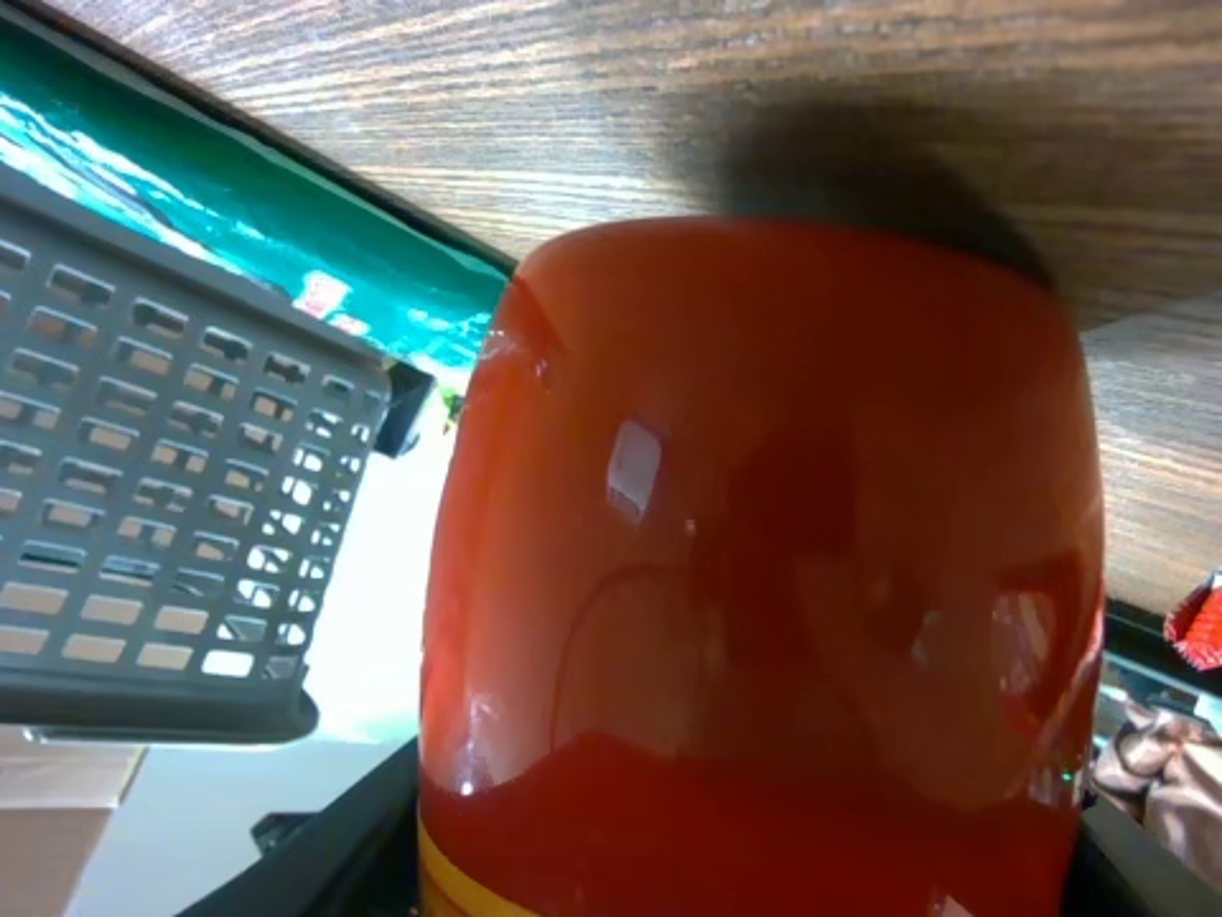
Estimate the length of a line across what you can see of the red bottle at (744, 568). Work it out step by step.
True size ≈ 5.9 cm
Edge pixels: (434, 568), (1101, 568)
Size in pixels = 1101 - 434 = 667 px
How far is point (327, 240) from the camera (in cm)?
15.2
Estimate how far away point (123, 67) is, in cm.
13.5
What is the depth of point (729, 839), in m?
0.062
